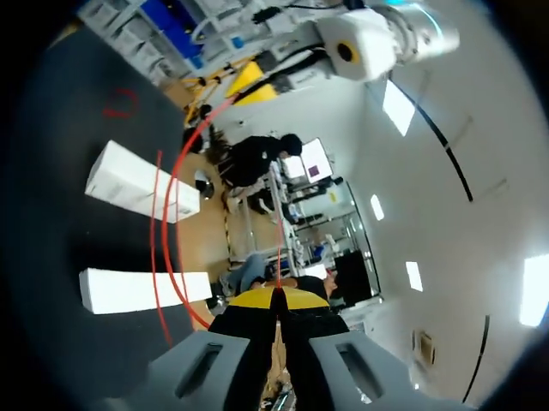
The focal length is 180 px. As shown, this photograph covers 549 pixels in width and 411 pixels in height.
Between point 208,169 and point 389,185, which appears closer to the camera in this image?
point 208,169

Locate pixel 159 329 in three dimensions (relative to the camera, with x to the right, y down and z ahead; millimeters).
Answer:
(-271, 273, 275)

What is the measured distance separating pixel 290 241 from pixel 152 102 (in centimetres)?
170.6

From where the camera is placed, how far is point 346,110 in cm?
287.2

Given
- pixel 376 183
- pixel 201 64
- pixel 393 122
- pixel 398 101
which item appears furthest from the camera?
pixel 376 183

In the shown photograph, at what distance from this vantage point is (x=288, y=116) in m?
2.795

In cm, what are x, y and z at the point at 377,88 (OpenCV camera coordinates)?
(151.6, -187.6, 203.3)

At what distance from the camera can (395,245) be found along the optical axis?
3.396m

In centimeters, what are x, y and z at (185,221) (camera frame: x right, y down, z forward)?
(-86.9, 11.1, 152.2)

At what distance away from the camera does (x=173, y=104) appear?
1.810 ft

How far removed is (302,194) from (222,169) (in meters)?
1.843

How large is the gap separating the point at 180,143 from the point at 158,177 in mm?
327

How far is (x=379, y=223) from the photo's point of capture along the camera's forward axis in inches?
169.46

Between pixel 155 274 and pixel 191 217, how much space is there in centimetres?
153.9

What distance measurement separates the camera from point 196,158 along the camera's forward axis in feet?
6.582

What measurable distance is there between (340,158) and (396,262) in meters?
3.050

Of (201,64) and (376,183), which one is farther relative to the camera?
(376,183)

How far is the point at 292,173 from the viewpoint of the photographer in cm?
252.1

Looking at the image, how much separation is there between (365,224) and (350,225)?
0.518 meters

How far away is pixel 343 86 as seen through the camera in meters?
2.331

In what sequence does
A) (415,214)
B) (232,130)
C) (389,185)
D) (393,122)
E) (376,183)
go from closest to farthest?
(393,122) → (415,214) → (232,130) → (389,185) → (376,183)

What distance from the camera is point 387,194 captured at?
10.826ft

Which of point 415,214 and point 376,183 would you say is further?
point 376,183
